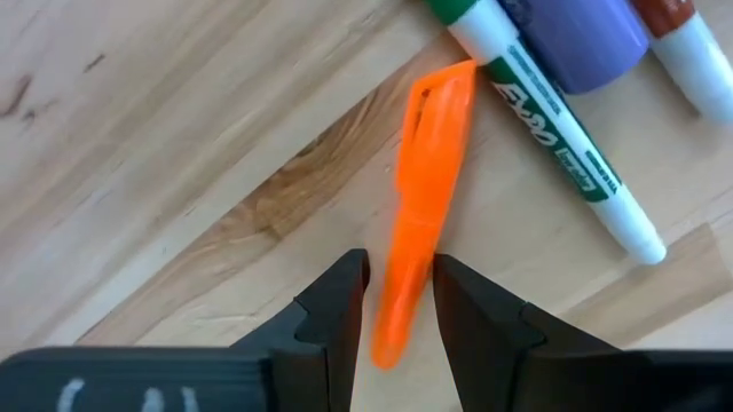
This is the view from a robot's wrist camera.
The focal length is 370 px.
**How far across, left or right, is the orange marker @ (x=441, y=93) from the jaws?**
Probably 0.4 centimeters to the right.

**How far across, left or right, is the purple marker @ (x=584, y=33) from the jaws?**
Probably 2.6 centimeters to the right.

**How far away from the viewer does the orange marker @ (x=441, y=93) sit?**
About 7.0 centimeters from the camera.

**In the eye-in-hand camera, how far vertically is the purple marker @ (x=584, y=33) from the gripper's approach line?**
About 6.2 centimeters up.

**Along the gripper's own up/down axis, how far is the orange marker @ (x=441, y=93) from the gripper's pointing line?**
A correction of 5.2 centimeters up.

